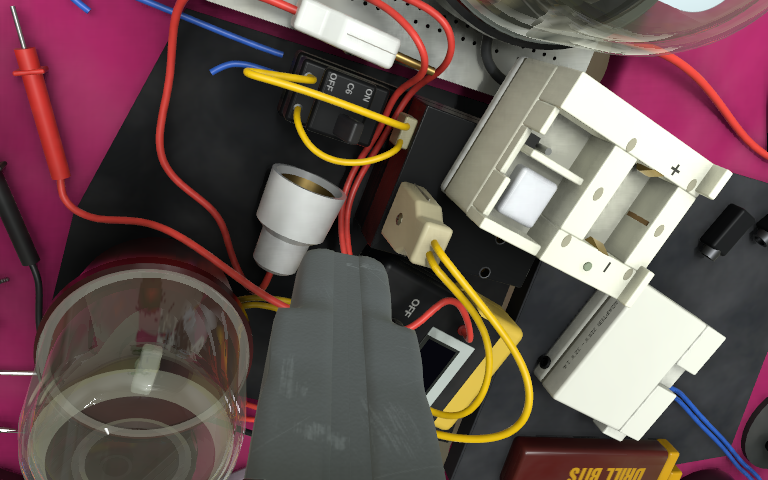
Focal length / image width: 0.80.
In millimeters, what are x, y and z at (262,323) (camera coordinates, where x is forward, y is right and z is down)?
(331, -65, 45)

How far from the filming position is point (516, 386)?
37.5cm

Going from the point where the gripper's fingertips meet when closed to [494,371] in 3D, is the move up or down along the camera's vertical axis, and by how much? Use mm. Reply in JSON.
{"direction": "down", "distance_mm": 57}

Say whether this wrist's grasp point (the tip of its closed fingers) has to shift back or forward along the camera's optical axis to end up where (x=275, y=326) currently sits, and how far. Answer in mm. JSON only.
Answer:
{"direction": "back", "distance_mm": 41}

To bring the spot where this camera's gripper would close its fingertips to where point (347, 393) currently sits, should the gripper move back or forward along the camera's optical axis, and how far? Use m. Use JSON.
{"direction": "back", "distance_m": 0.053}

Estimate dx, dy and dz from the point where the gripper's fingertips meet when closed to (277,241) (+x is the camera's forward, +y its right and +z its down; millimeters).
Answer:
(132, -37, -15)

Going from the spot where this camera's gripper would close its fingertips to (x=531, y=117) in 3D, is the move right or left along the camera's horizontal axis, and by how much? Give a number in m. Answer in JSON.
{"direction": "right", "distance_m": 0.069}

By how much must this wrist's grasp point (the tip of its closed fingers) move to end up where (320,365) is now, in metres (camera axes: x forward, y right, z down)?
(-0.049, 0.002, 0.006)

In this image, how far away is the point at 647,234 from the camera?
0.257 meters

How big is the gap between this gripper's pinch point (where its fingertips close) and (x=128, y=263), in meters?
0.135

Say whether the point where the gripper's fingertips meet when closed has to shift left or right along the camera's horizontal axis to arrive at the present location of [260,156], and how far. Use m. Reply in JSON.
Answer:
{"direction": "left", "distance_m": 0.047}

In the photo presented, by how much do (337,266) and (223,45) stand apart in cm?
17.2

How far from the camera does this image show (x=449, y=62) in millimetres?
256

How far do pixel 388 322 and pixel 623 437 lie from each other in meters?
0.315

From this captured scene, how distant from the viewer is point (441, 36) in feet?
0.913

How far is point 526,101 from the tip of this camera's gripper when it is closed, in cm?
13.5

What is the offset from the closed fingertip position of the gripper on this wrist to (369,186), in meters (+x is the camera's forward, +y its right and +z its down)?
(0.155, 0.005, -0.042)

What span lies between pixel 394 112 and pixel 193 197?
0.334 ft

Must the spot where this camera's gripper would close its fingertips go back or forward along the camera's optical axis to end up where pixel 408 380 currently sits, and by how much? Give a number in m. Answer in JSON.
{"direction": "back", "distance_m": 0.047}

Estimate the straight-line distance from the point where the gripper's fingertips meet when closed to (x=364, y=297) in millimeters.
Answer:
26
